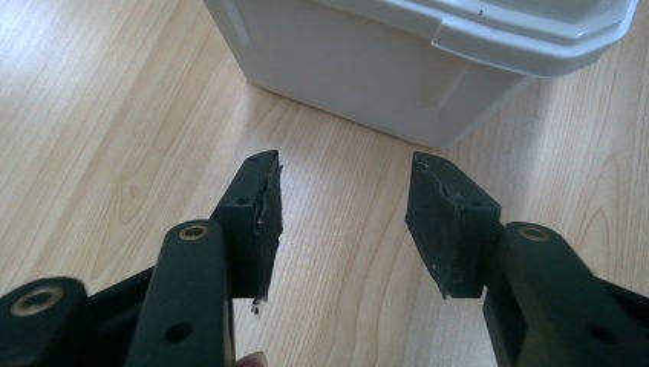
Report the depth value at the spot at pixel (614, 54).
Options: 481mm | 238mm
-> 238mm
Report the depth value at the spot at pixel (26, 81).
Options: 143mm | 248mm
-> 248mm
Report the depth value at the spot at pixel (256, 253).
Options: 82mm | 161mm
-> 82mm
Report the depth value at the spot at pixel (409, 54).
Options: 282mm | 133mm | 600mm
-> 133mm
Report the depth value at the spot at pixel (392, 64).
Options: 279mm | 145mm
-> 145mm
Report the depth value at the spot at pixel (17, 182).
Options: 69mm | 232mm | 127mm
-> 232mm
